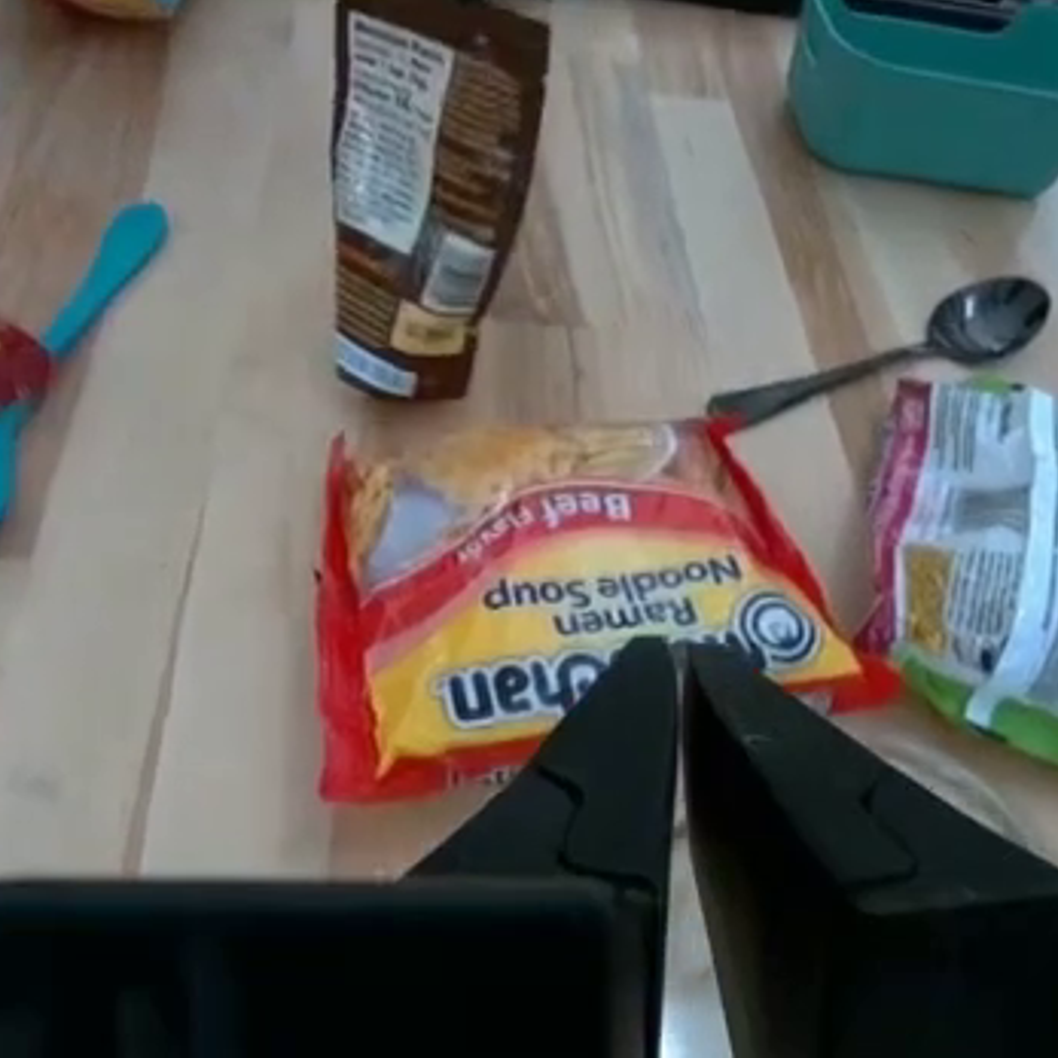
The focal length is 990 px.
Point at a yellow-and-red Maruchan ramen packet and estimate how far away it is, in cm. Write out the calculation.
Position in the image: (532, 544)
Edges: (319, 623), (814, 580)
Size in the image = sqrt((814 - 319)^2 + (623 - 580)^2) = 497 px
Physical size: about 13.6 cm
Distance from the camera = focal length * physical size / size in the image = 990 * 13.6 / 497 = 27.1 cm
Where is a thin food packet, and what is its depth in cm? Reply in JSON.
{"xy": [1047, 626], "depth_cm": 27.5}
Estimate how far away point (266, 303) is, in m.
0.356
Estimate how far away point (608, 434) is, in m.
0.294
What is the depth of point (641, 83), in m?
0.505
